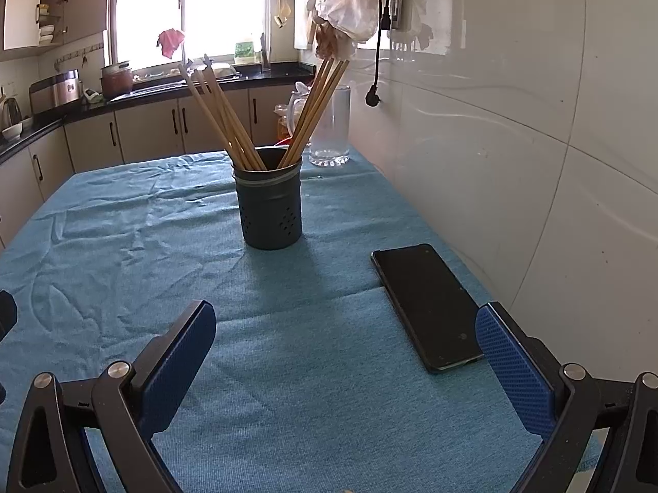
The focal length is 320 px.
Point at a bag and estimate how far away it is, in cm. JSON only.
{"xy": [346, 3], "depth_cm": 69.1}
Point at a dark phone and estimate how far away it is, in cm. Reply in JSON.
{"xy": [435, 309], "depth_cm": 27.3}
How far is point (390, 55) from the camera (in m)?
0.693
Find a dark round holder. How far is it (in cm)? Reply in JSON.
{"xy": [267, 196], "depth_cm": 32.7}
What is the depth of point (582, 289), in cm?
29.2
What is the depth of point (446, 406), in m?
0.193
